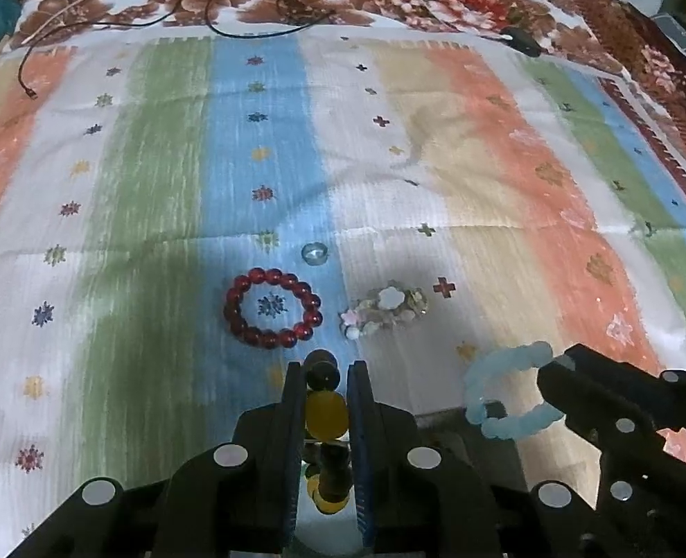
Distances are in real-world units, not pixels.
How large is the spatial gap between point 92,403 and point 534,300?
14.46 inches

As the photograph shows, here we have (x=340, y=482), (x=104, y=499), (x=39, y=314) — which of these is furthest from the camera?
(x=39, y=314)

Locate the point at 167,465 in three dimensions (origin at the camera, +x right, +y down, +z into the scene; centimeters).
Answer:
(-11.1, 12.0, 23.8)

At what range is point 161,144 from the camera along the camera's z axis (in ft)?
1.302

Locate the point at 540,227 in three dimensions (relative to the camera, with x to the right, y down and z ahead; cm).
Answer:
(20.4, -5.3, 40.6)

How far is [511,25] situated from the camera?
2.267 feet

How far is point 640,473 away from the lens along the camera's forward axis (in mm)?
94

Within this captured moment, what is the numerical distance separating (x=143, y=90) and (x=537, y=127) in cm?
51.6

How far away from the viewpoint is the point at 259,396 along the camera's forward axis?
28.1 centimetres

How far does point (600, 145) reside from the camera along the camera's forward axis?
537 mm

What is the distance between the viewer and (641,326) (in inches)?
14.23

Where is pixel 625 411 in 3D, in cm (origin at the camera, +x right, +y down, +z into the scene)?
(9.6, 4.5, 11.7)

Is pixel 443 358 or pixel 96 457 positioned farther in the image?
pixel 443 358

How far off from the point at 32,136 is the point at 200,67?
23.1 centimetres

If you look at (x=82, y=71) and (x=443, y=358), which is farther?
(x=82, y=71)

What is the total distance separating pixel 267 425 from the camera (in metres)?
0.090

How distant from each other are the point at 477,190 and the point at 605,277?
16.7cm

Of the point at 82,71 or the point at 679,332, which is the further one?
the point at 82,71

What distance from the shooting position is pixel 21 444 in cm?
21.9

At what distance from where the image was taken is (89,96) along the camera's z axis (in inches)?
16.71

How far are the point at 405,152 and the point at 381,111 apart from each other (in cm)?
7.7

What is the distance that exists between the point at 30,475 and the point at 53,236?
20.9 cm

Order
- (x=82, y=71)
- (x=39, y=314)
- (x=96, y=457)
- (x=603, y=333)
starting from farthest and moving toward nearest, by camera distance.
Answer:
1. (x=82, y=71)
2. (x=603, y=333)
3. (x=39, y=314)
4. (x=96, y=457)
